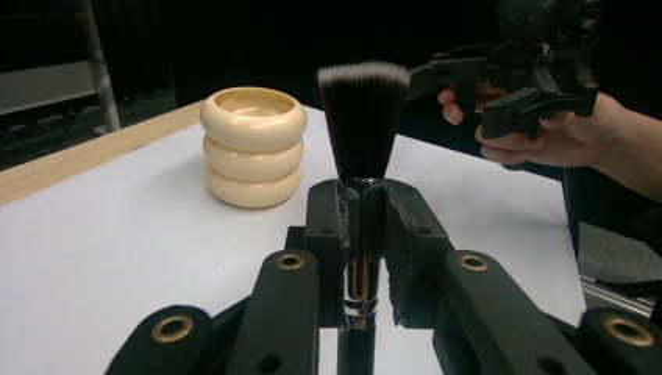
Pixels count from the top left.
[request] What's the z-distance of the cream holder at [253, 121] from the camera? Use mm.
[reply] 295 mm.
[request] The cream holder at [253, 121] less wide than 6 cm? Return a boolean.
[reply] False
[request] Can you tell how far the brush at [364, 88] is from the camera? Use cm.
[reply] 8.3 cm.
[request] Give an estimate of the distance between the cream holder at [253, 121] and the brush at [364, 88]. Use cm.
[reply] 22.7 cm.
